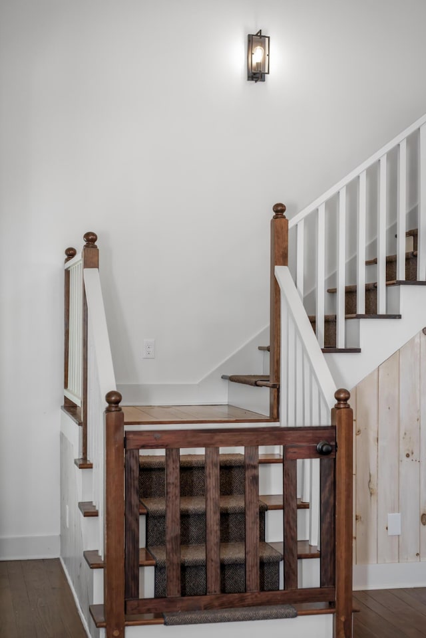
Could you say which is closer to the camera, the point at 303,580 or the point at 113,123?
the point at 303,580

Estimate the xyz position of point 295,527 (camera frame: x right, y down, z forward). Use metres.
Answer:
(0.30, 0.75, 2.59)

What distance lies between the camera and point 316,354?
2891mm

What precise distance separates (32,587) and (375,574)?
1612mm

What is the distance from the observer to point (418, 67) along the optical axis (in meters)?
4.57

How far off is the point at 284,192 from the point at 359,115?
703 millimetres

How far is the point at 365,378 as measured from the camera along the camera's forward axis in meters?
3.45

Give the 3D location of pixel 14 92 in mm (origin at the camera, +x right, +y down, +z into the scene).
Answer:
(-1072, -1223, 3898)

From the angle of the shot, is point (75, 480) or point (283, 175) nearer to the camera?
point (75, 480)

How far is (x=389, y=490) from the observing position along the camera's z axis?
3.50 metres

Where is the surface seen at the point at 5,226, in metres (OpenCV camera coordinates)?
(-1.11, -0.50, 3.87)

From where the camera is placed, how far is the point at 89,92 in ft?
13.2

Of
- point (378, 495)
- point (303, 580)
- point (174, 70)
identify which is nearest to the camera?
point (303, 580)

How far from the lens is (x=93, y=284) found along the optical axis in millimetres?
3090

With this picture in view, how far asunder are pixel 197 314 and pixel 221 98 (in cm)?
128

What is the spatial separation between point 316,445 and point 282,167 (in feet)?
7.26

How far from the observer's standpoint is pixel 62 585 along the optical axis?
3379 millimetres

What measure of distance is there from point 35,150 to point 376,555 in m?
2.74

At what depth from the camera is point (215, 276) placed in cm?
423

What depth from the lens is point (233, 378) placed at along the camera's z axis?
3.98 meters

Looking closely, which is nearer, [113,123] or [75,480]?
[75,480]

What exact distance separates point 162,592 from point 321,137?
9.44ft

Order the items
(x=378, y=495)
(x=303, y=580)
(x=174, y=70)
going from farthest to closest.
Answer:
(x=174, y=70)
(x=378, y=495)
(x=303, y=580)
